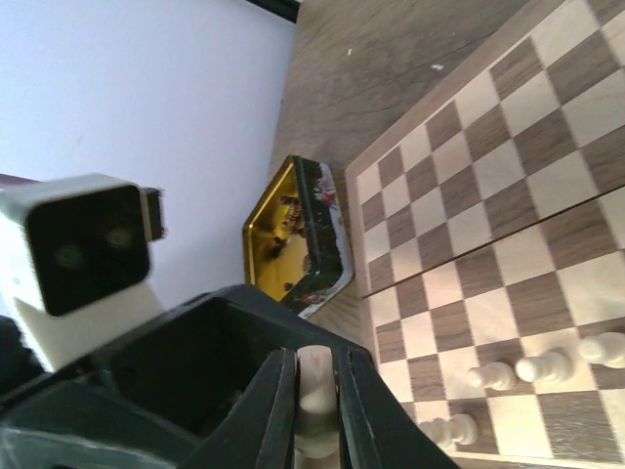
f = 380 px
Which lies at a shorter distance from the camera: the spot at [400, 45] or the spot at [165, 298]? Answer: the spot at [400, 45]
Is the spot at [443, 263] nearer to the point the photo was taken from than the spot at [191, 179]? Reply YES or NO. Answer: YES
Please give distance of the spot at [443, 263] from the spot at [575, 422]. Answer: 12 cm
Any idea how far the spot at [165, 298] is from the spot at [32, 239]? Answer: 60 cm
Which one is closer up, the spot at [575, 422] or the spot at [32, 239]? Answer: the spot at [32, 239]
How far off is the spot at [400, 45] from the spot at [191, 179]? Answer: 44 cm
